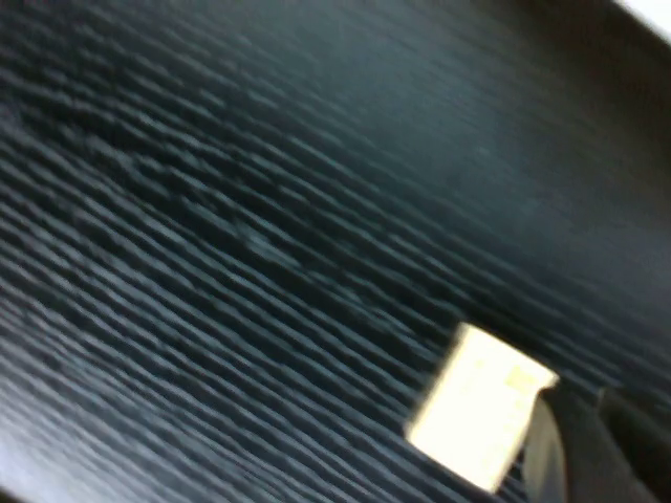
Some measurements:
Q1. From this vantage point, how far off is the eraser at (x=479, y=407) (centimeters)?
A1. 16.2 centimeters

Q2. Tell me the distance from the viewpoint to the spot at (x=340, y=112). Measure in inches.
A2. 6.4 inches

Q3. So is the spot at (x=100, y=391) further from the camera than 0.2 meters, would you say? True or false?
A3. false

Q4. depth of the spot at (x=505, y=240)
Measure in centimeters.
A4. 16.6 centimeters

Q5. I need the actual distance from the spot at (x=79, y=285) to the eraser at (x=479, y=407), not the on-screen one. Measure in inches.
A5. 4.2 inches

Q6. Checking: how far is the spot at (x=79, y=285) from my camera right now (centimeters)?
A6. 16.2 centimeters

